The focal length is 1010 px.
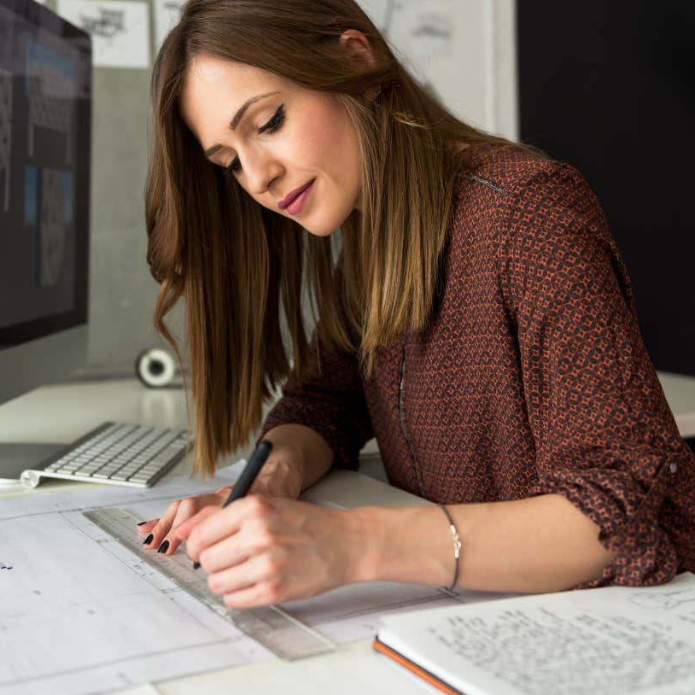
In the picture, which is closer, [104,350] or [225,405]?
[225,405]

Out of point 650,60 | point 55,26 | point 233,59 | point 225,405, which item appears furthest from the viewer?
point 650,60

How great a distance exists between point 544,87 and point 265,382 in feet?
4.60

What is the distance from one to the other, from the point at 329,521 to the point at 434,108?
591 millimetres

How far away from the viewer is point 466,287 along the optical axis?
1074 mm

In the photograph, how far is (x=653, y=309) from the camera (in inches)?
103

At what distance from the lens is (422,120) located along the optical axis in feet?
3.76

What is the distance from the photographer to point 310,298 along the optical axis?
4.64 feet

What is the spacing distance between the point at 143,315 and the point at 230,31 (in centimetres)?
118

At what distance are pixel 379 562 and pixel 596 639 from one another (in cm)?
18

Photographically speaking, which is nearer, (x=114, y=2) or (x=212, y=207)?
(x=212, y=207)

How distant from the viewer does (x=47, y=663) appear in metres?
0.70

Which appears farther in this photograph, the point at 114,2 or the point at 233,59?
the point at 114,2

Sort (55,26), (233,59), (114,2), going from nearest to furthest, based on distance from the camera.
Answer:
(233,59), (55,26), (114,2)

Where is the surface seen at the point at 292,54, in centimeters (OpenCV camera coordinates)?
(-6, -31, 107)

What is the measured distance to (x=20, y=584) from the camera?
0.87 meters

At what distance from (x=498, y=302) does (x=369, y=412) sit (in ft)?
1.34

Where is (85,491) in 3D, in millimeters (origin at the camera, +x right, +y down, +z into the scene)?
(-312, 172, 1210)

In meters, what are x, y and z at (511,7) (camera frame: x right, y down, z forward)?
(0.39, -0.81, 2.41)

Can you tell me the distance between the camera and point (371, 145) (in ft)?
3.66

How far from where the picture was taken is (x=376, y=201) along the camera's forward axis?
1.12 m

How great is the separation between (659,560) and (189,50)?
0.73 m

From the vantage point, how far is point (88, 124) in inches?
69.7
